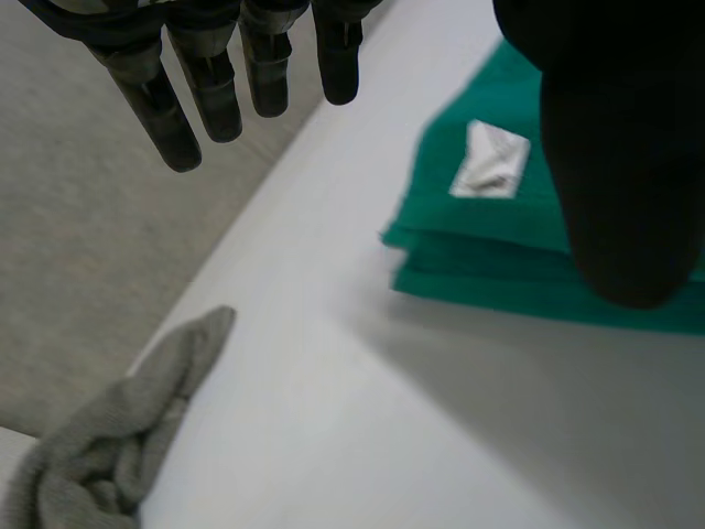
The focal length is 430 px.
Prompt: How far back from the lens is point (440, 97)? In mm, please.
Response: 363

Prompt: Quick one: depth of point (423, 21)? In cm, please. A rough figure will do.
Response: 53

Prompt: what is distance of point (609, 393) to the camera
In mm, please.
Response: 146

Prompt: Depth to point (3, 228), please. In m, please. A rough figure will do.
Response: 0.59

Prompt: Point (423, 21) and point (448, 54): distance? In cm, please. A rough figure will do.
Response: 17

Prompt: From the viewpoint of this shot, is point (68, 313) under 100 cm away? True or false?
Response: True

